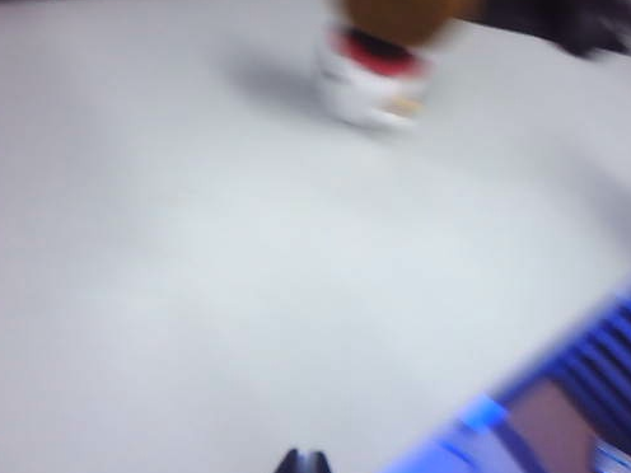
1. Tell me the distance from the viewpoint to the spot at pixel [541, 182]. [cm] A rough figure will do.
About 35 cm
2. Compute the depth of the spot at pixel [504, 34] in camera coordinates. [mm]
About 493 mm
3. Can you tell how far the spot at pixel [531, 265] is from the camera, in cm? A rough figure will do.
About 30 cm
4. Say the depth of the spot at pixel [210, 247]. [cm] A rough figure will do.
About 25 cm
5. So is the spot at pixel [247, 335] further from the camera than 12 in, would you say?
Nope
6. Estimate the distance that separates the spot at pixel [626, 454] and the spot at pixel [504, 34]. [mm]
About 982 mm
